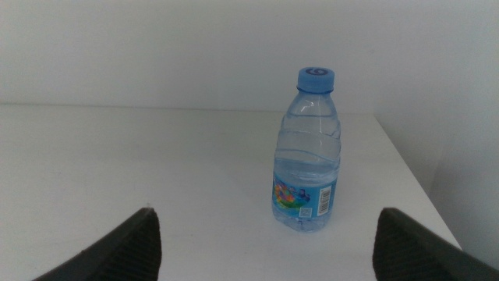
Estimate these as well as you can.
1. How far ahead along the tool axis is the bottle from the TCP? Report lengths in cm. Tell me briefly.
Roughly 20.3 cm.
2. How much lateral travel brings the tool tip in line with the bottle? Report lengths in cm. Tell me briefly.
Approximately 4.8 cm to the right.
